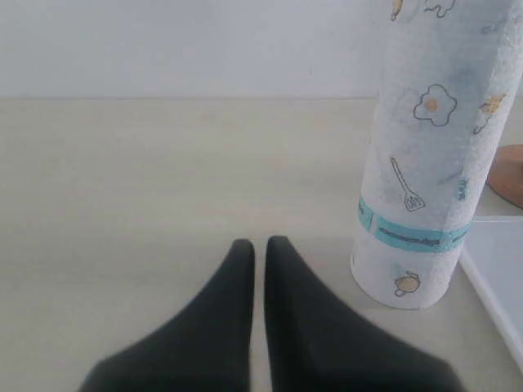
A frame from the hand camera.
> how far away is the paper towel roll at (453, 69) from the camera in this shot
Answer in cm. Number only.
22.2
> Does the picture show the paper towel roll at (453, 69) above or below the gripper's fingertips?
above
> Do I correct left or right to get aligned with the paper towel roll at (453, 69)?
right
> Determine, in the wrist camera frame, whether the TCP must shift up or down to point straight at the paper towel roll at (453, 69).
up
